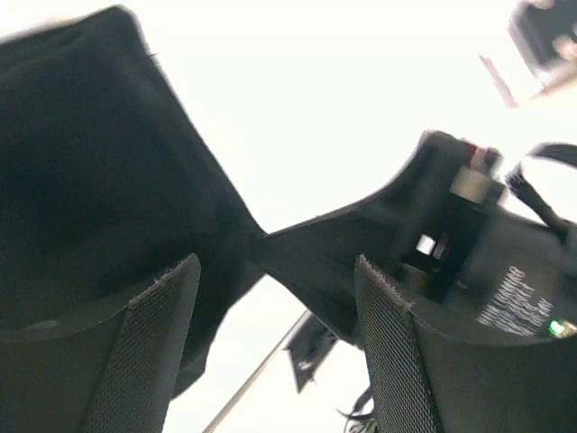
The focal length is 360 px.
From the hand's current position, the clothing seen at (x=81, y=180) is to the left.
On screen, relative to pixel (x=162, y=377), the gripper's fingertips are higher.
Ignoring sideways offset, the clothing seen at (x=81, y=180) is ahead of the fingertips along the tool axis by 3 cm.
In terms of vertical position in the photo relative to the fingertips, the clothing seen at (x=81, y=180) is further up.
